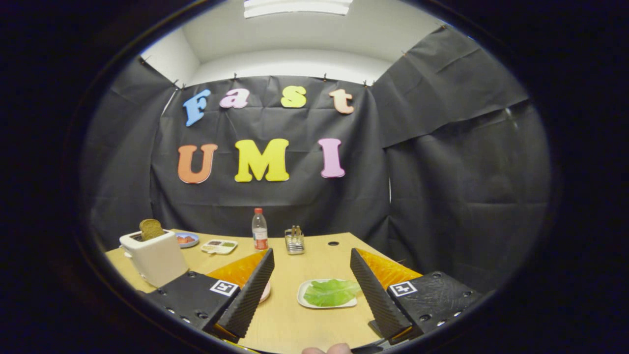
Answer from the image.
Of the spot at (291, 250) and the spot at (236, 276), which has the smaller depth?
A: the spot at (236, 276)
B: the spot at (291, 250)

A

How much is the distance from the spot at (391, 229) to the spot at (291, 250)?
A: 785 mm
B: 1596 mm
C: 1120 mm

A

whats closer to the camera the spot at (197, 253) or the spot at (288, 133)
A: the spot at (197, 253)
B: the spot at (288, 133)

A

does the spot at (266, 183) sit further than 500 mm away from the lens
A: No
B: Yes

B

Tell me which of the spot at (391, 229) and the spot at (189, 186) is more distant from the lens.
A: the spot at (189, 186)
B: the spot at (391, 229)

B

